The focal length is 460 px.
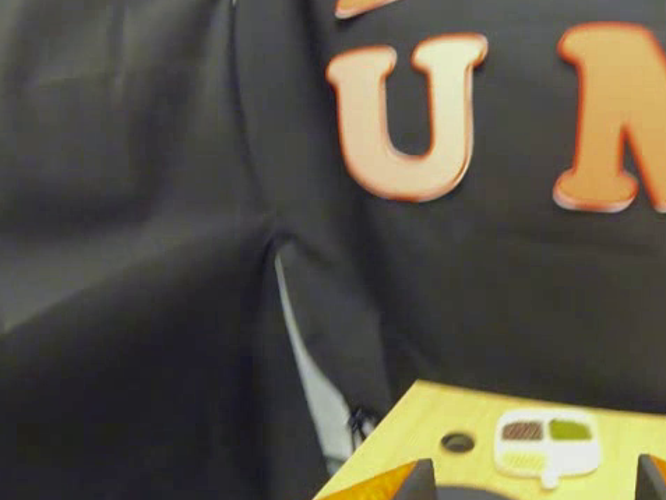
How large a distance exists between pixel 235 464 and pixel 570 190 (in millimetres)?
1008

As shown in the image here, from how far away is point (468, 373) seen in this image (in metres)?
0.781

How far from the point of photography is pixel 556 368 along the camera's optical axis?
0.642 m

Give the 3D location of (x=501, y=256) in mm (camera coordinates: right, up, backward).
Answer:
(261, -10, -657)

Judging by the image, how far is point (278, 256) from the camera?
3.409ft

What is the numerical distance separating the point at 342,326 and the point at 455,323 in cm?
36.6

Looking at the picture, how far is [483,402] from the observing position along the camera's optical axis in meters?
0.692

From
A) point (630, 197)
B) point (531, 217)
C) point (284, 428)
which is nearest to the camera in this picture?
point (630, 197)

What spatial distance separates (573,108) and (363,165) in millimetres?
389

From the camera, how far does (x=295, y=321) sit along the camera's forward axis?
3.566 ft

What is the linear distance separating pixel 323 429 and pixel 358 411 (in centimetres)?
14.2

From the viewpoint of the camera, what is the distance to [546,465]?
48.2cm

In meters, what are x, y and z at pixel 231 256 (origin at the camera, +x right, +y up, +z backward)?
(-0.217, -0.011, -0.923)

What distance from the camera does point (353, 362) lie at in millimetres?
1092

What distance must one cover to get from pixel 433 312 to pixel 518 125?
1.333 ft

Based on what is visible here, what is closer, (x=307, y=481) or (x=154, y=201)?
(x=154, y=201)

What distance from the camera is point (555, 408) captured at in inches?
24.40

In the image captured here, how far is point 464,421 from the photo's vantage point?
25.64 inches

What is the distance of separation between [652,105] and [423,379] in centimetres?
72.6

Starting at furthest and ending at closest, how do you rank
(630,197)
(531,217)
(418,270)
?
1. (418,270)
2. (531,217)
3. (630,197)

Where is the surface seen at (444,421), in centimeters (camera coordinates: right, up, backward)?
(16.5, -31.6, -66.5)

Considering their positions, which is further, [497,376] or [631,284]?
[497,376]
